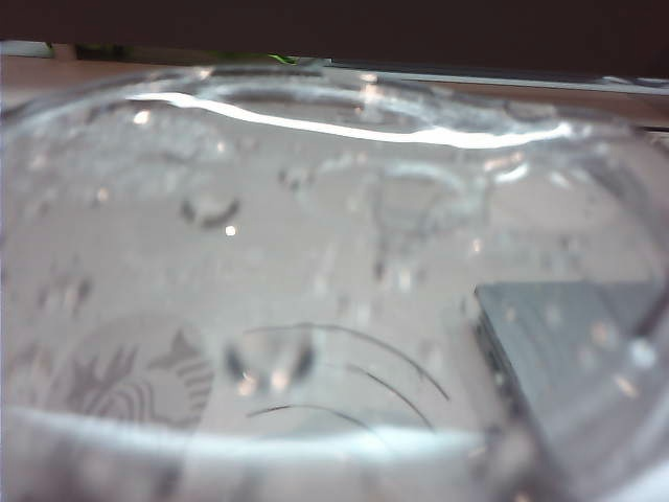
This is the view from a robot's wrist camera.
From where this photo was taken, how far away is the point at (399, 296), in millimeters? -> Close to 259 millimeters.
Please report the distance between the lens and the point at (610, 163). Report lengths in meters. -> The depth is 0.434 meters.
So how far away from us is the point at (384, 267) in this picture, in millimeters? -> The point at (384, 267) sits about 279 millimeters away.
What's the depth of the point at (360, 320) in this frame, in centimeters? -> 24.1 centimeters.
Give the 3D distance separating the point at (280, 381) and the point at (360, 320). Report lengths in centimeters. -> Estimated: 5.4 centimeters.
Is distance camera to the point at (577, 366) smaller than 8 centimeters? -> No
